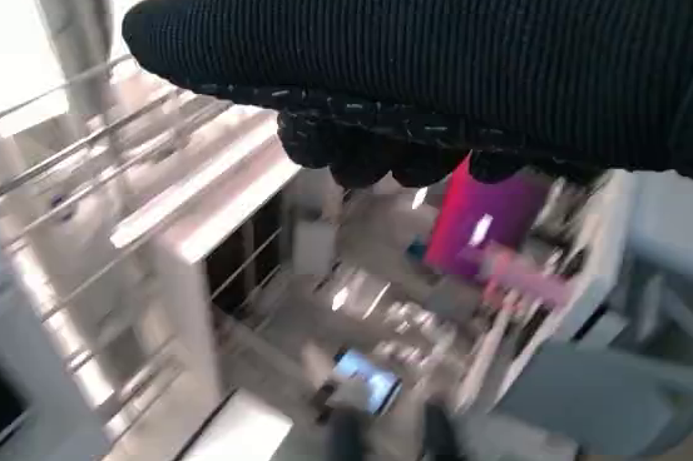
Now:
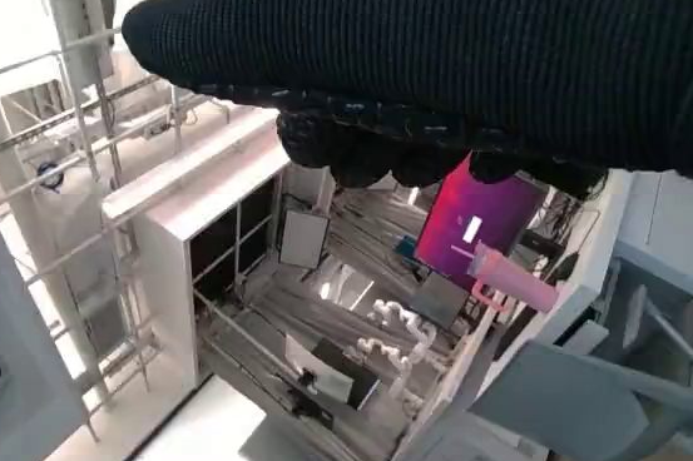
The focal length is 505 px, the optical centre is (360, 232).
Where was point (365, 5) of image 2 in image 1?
moved
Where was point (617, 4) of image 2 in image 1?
on the gripper
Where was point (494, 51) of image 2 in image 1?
on the gripper
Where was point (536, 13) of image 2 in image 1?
on the gripper
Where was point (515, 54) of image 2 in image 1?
on the gripper
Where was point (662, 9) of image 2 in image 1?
on the gripper
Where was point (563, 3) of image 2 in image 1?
on the gripper
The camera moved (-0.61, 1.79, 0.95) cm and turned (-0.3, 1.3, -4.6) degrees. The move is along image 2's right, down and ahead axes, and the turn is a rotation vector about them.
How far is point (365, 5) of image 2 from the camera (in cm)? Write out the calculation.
Match in image 1: it moved, so can't triangulate
Depth by eye: about 6.7 cm
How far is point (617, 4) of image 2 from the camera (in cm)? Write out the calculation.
Match in image 1: it moves with the camera, so can't triangulate
Depth by eye: about 5.6 cm
